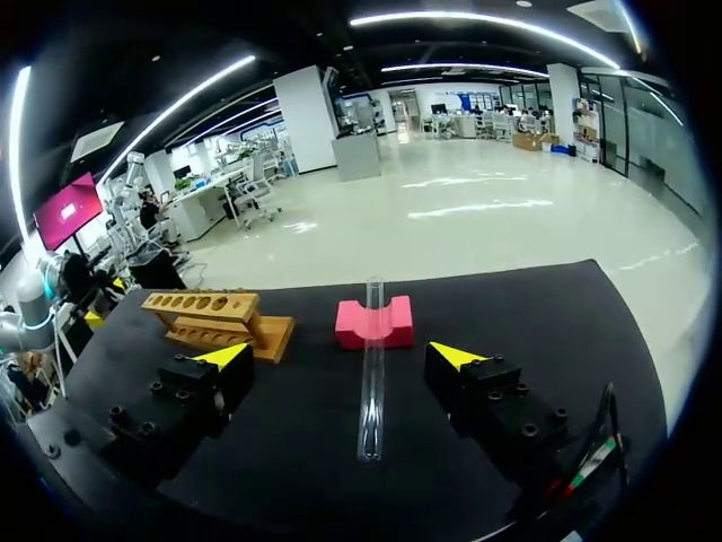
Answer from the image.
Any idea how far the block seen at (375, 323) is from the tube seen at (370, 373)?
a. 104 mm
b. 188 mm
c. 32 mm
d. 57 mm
d
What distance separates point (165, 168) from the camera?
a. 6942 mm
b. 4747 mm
b
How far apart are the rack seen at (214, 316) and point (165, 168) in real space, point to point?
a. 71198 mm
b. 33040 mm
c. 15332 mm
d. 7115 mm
d
